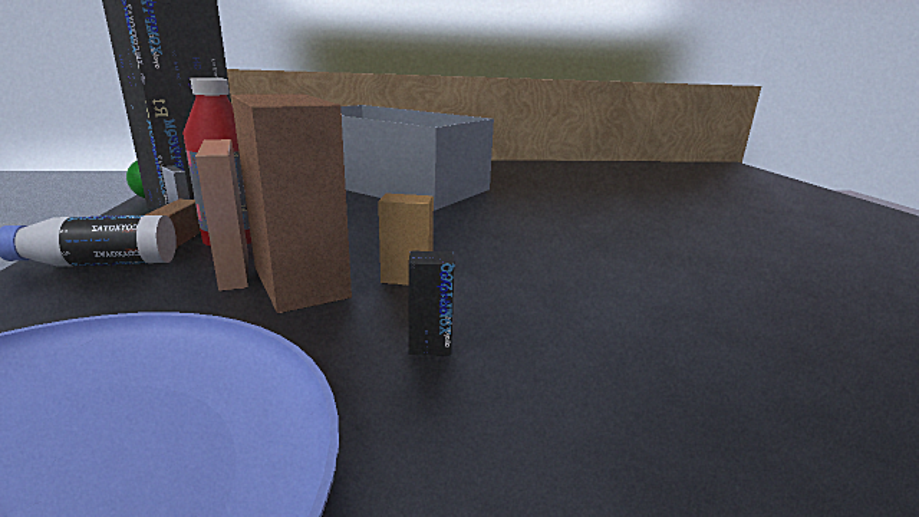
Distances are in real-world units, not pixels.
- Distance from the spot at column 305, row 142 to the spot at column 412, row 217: 3.9 inches
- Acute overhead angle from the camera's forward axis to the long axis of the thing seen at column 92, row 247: 79 degrees
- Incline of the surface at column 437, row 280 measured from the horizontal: 90 degrees
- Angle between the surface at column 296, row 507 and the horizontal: 25 degrees
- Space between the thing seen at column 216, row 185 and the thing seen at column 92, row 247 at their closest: 1.7 inches
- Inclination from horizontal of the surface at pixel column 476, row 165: 90 degrees
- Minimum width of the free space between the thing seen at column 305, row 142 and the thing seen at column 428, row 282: 3.0 inches
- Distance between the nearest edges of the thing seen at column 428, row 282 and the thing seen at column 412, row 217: 3.2 inches
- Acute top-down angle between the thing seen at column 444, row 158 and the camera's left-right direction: 33 degrees
